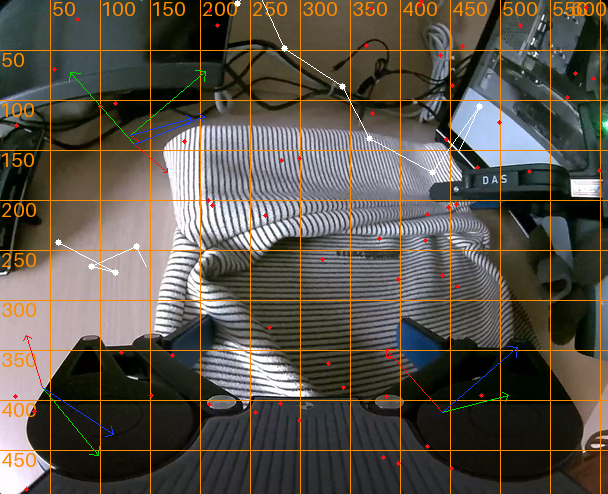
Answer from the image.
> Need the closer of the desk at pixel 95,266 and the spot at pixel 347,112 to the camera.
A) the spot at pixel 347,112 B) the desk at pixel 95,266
B
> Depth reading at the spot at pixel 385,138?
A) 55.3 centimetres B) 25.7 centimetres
B
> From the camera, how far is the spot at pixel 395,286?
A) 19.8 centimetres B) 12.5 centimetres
A
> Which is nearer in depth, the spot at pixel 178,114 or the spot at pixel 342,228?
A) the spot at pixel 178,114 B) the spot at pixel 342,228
B
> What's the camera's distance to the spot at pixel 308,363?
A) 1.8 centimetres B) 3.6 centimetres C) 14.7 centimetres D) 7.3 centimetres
C
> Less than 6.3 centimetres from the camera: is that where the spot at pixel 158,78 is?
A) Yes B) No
B
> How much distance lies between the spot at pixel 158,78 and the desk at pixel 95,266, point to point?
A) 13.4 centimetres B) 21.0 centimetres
A
